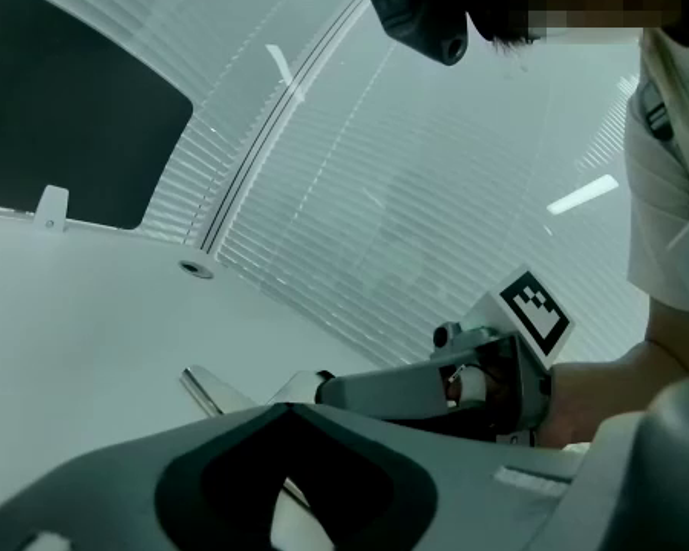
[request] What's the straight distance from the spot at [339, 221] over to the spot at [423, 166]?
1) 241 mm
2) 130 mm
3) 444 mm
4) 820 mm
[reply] 1)
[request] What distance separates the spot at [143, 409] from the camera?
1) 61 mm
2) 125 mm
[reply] 2)
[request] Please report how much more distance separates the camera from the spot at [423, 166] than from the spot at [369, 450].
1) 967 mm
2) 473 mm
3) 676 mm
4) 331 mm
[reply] 2)
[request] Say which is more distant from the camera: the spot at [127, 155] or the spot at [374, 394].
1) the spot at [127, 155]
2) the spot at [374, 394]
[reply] 1)
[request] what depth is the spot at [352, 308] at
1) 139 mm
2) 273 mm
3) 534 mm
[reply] 3)
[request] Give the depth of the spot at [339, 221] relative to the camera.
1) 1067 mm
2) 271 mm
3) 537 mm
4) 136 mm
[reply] 3)
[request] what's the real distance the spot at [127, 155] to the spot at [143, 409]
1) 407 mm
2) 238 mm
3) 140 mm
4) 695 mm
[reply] 1)
